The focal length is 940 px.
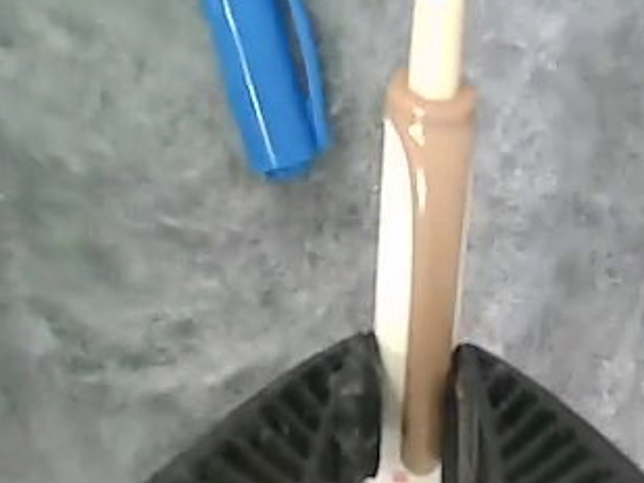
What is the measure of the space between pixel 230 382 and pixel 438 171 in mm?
91

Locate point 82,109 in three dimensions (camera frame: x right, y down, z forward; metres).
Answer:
(-0.046, -0.026, 0.195)

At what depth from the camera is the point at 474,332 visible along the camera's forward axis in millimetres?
191

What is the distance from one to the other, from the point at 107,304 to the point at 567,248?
93 millimetres

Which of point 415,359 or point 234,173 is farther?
point 234,173

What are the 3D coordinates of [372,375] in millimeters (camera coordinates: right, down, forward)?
(7, 18, 126)

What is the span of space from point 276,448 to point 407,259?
30 mm

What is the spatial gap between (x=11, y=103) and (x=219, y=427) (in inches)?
4.18

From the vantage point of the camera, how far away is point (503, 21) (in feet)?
0.598

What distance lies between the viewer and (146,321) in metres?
0.196

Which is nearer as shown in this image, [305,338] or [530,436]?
[530,436]

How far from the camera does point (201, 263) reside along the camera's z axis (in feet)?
0.637

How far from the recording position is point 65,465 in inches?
7.94

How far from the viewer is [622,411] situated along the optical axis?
19.2 centimetres

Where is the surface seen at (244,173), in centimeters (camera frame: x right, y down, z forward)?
(-1.5, -1.4, 19.1)

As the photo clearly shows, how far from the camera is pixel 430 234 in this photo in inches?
4.80

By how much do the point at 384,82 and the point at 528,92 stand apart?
0.029m

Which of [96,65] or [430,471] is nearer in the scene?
[430,471]

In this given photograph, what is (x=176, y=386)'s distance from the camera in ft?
0.646

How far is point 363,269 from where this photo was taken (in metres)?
0.191

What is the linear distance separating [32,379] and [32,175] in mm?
41
